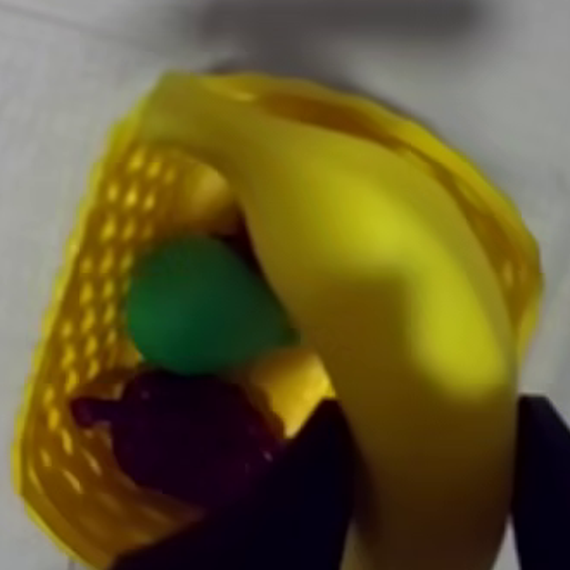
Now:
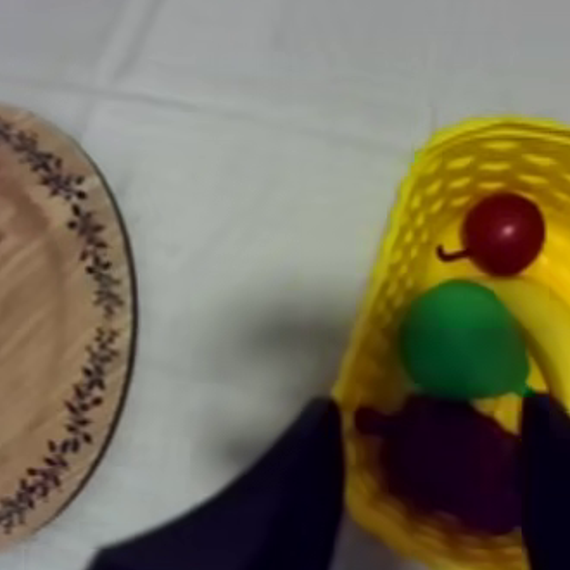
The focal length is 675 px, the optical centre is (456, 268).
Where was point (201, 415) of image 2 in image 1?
out of view
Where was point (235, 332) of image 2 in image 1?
out of view
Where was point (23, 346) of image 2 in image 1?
out of view
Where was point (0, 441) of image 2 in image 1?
out of view
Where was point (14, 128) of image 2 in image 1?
out of view
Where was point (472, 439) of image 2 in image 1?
[207, 427]
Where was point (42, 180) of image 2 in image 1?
out of view
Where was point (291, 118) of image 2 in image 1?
[44, 4]
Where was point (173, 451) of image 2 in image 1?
out of view
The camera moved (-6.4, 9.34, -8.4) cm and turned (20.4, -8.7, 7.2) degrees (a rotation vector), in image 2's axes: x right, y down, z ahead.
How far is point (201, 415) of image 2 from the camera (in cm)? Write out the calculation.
Same point in image 1: out of view, so can't triangulate
Depth by eye ~ 35.9 cm
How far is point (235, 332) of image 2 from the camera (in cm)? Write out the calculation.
Same point in image 1: out of view, so can't triangulate
Depth by eye ~ 37.3 cm
